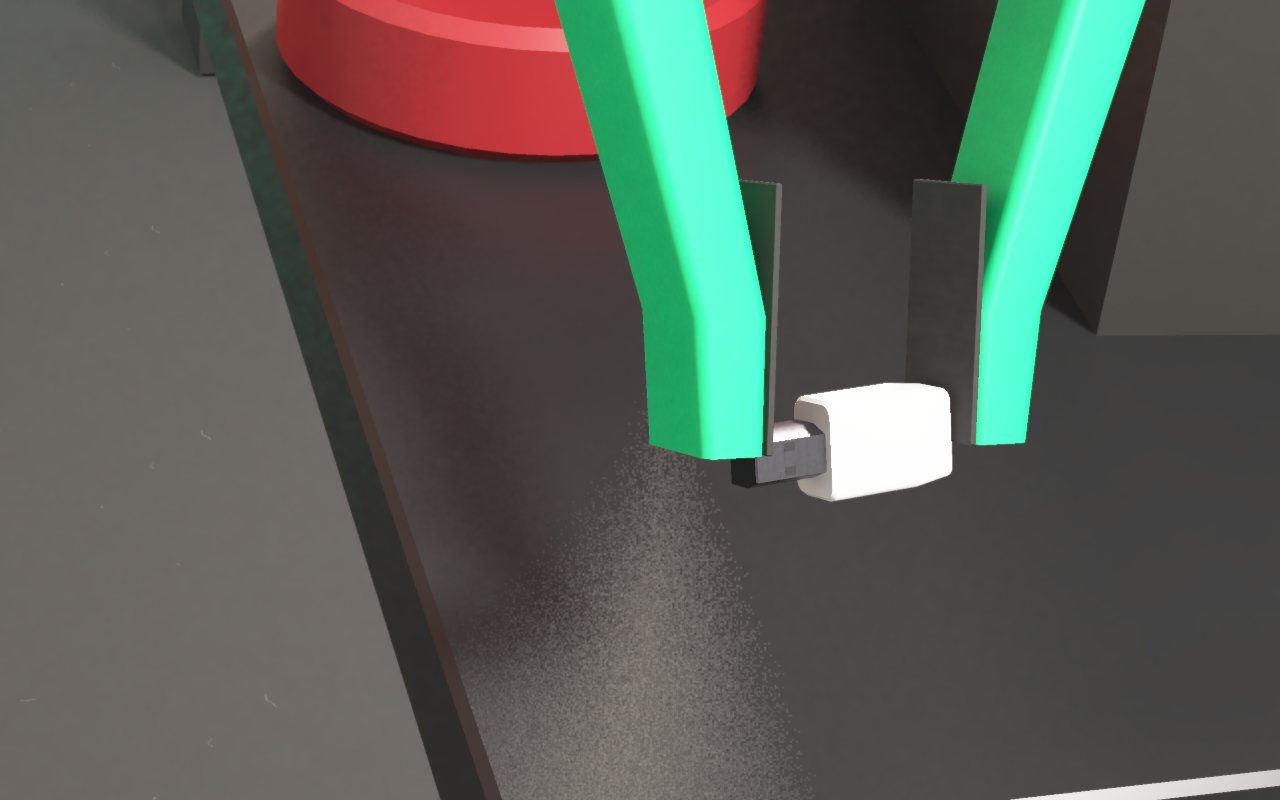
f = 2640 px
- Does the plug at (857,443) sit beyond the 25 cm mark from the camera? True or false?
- true
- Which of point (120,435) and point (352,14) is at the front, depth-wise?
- point (352,14)
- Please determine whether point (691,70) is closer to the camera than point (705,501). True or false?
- true
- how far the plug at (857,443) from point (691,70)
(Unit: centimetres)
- 6.2 cm
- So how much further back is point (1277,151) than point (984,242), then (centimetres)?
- 18.6 cm
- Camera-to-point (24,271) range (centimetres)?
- 189.8 cm
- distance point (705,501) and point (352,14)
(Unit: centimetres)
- 17.2 cm
